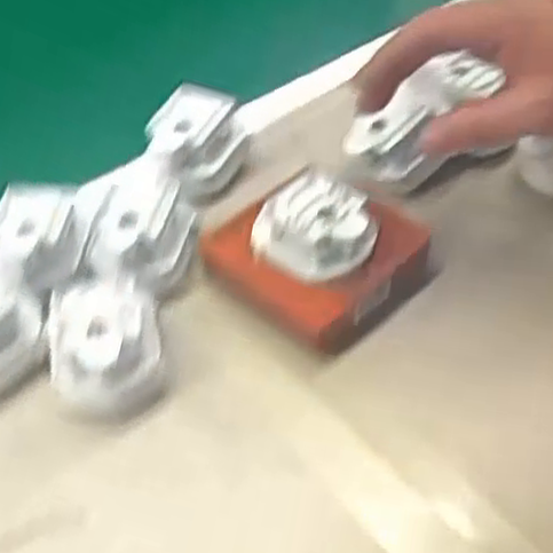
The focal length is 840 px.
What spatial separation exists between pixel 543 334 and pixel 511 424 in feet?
0.205

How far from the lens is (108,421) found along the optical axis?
0.435 m

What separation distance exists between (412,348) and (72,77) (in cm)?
67.9

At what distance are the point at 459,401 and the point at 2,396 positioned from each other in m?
0.243

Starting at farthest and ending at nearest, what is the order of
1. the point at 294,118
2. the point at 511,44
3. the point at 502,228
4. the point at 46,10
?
the point at 46,10
the point at 294,118
the point at 502,228
the point at 511,44

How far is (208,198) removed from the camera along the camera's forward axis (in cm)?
55.0

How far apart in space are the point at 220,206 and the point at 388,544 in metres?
0.256

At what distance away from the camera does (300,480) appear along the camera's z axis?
16.42 inches

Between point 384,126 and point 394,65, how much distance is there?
0.090m

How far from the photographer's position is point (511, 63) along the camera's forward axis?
411 mm

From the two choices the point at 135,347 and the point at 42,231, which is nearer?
the point at 135,347

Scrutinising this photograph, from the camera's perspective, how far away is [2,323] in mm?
445

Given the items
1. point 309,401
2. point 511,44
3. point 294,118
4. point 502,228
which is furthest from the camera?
point 294,118

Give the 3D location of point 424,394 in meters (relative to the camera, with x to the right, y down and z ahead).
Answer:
(0.079, 0.063, 0.451)

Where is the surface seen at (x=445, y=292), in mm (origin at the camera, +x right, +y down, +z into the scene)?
(101, 10, 500)

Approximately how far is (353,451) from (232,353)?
0.281ft

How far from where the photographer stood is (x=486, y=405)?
1.463 ft

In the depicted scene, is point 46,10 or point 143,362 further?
point 46,10

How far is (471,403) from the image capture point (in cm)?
44.8

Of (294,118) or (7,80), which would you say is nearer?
(294,118)

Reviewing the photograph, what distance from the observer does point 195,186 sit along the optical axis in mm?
543

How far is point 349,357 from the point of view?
46.4 cm

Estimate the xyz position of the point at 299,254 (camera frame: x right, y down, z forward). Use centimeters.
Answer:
(1.3, -1.2, 47.0)
